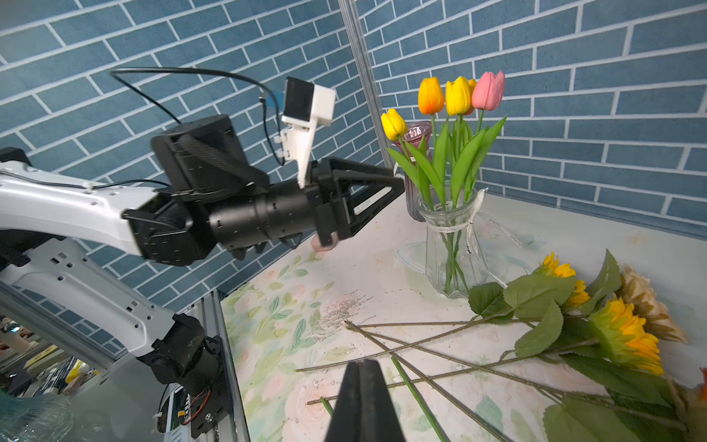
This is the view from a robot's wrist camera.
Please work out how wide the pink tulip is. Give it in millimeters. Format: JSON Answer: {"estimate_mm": 34}
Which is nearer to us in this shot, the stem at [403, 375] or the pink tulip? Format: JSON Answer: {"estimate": "pink tulip"}
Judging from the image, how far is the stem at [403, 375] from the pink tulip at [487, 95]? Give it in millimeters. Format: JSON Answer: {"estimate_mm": 385}
